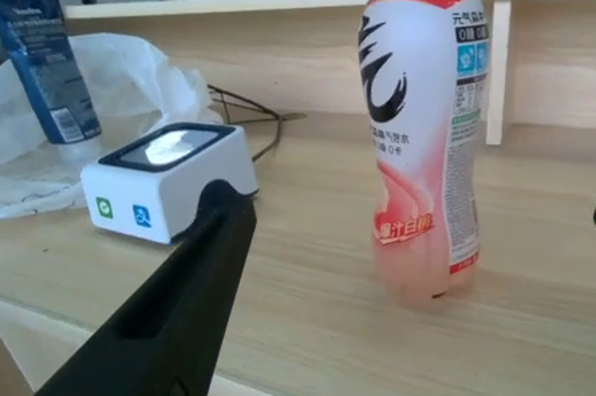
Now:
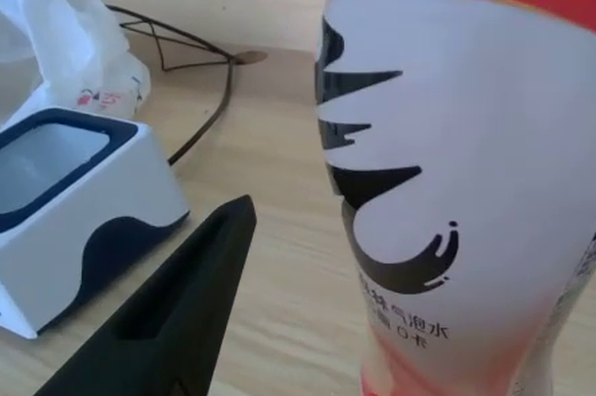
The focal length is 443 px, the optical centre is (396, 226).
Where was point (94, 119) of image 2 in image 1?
[206, 126]
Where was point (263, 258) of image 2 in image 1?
[308, 212]
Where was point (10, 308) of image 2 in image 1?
[159, 221]
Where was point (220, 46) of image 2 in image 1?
[271, 108]
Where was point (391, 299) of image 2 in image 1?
[385, 127]
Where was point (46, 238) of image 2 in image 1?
[184, 179]
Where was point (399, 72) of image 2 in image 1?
[385, 22]
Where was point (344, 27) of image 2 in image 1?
[370, 13]
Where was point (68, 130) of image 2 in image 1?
[190, 132]
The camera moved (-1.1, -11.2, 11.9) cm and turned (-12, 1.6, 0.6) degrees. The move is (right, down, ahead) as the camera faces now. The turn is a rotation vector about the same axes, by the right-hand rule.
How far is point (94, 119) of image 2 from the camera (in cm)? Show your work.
Same point in image 1: (206, 126)
Lens distortion: small
Without the rotation = (206, 126) rotated by (12, -1.6, -0.6) degrees = (175, 22)
Shift in y = 22 − 119 = -97 px
Pixels from centre = 22 − 226 = -204 px
Depth = (focal length × move down − pixels from centre × move ahead) ÷ shift = (443 × (-11.2) − (-204) × 11.9) ÷ (-97) = (-4961.6 − (-2427.6)) ÷ (-97) = -2534 ÷ (-97) = 26.1 cm
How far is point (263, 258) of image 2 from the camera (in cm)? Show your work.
Same point in image 1: (308, 212)
Lens distortion: small
Without the rotation = (308, 212) rotated by (12, -1.6, -0.6) degrees = (292, 118)
Shift in y = 118 − 258 = -140 px
Pixels from centre = 118 − 226 = -108 px
Depth = (focal length × move down − pixels from centre × move ahead) ÷ shift = (443 × (-11.2) − (-108) × 11.9) ÷ (-140) = (-4961.6 − (-1285.2)) ÷ (-140) = -3676.4 ÷ (-140) = 26.3 cm
